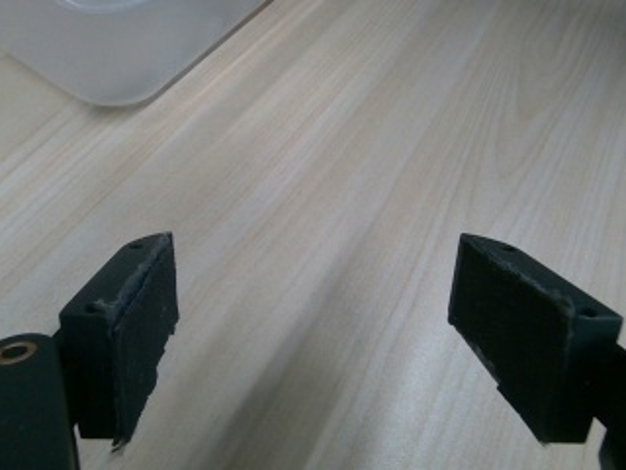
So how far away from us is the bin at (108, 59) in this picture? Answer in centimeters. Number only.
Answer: 13.0
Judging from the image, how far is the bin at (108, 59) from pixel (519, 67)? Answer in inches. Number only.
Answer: 7.9
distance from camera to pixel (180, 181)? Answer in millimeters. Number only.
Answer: 153
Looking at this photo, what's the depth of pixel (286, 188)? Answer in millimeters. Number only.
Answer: 163
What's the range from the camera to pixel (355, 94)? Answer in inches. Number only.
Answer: 7.6
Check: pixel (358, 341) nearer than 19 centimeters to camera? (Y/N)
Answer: Y.
